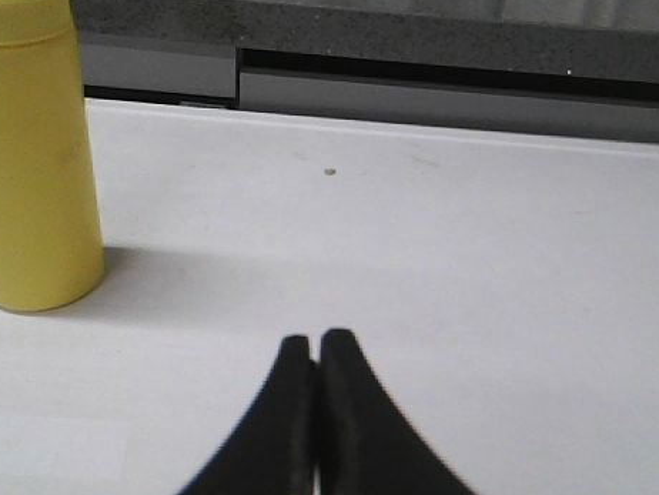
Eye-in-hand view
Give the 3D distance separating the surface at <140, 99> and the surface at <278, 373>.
0.533 meters.
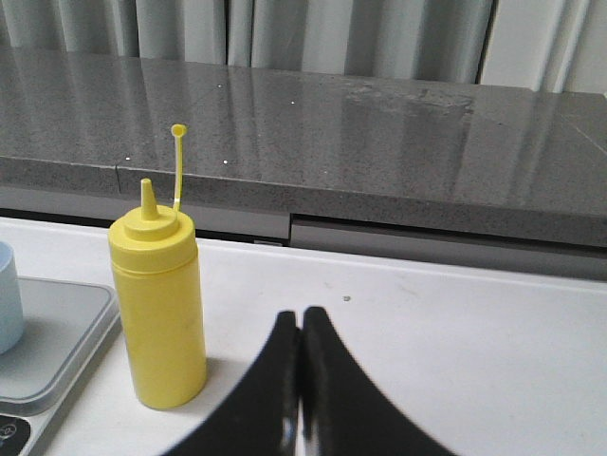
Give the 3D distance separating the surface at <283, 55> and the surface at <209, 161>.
0.609 meters.
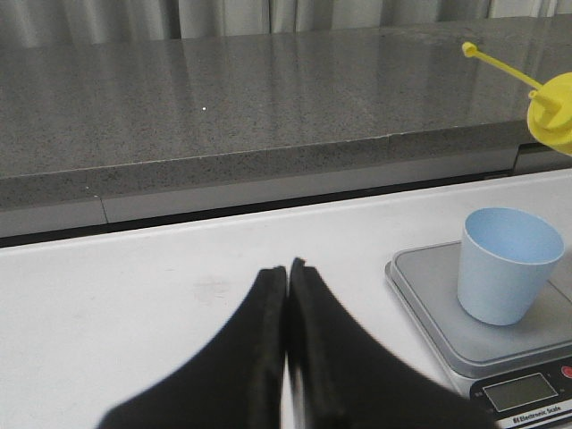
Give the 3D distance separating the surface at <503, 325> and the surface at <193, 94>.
0.551 meters.
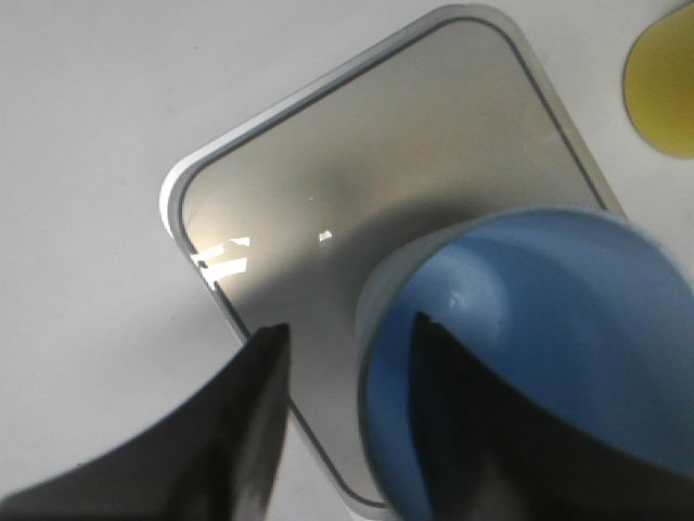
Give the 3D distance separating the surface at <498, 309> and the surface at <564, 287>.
0.041 meters.
